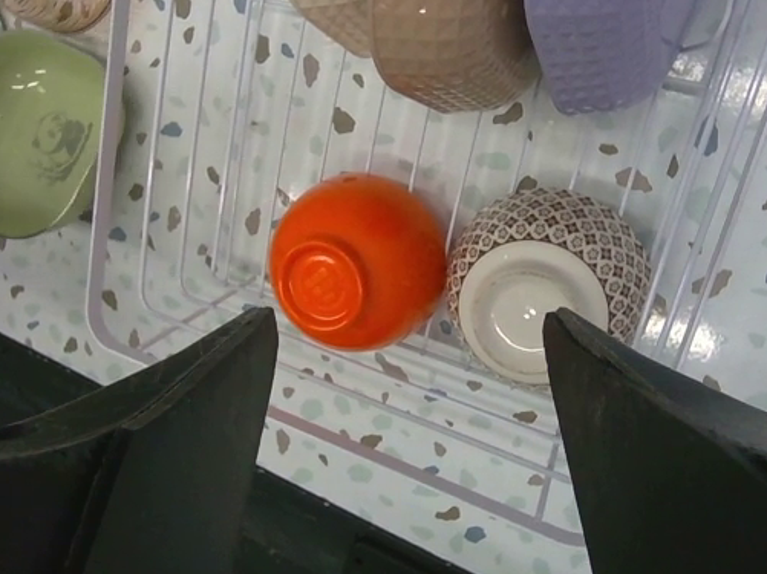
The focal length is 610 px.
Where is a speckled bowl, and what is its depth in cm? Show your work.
Pixel: (545, 250)
Endpoints: (458, 325), (633, 234)
Span in the image = sqrt((633 - 458)^2 + (325 - 234)^2) = 197 px
True span: about 10.2 cm
Distance from the camera = focal length * true span / span in the image = 610 * 10.2 / 197 = 31.6 cm
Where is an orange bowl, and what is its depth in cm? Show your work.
Pixel: (359, 247)
Endpoints: (357, 175), (357, 349)
Span in the image = 349 - 175 = 174 px
True span: about 10.1 cm
Distance from the camera = focal length * true span / span in the image = 610 * 10.1 / 174 = 35.4 cm
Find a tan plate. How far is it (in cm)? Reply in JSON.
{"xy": [453, 51], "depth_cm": 21.7}
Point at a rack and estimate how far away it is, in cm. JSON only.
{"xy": [253, 109], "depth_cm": 41.8}
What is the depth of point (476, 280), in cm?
30.4
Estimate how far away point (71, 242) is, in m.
0.499
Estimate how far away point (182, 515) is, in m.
0.091
